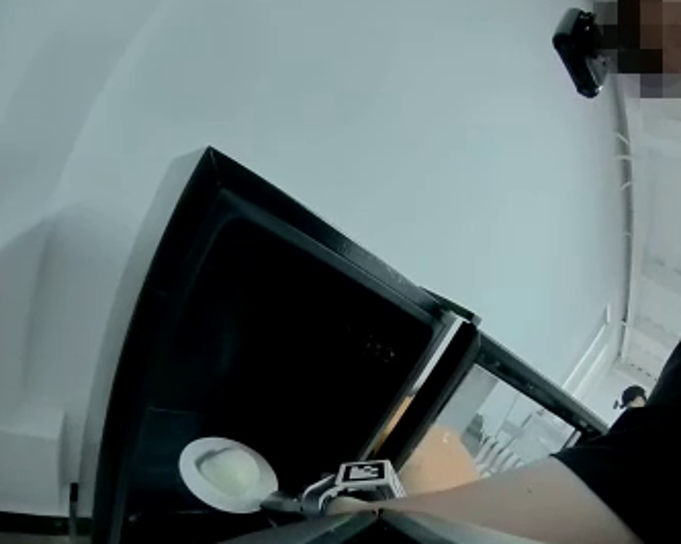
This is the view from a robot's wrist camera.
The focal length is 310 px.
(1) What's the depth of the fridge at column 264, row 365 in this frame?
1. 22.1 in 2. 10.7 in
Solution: 1
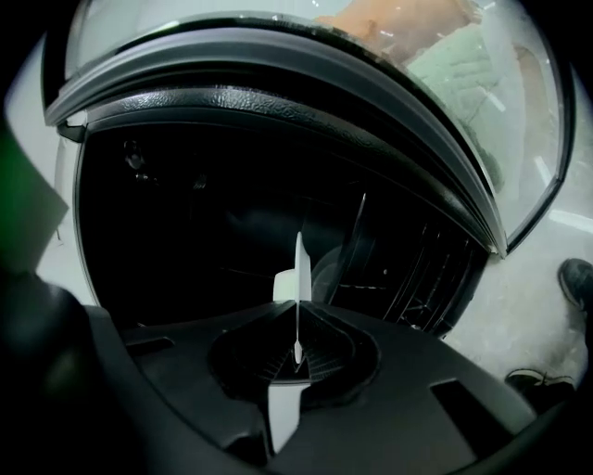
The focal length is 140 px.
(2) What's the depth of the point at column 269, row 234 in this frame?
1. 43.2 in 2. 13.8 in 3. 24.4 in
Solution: 2
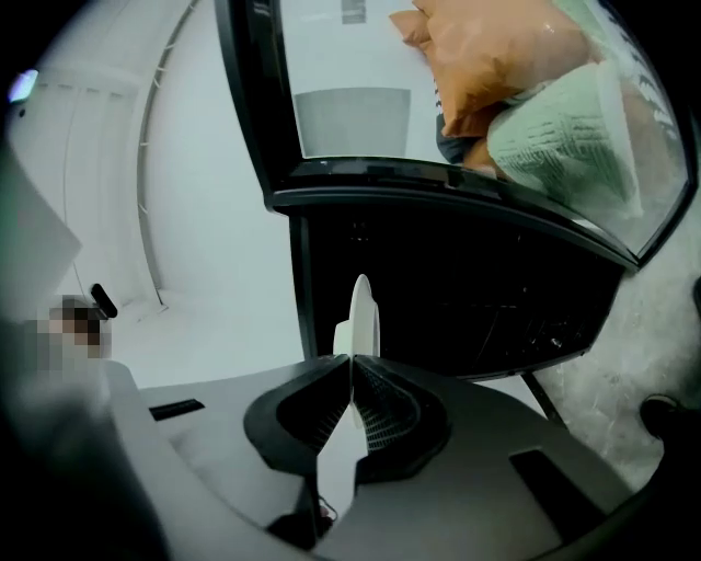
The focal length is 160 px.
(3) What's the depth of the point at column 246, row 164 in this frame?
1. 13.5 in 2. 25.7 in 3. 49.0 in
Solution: 2
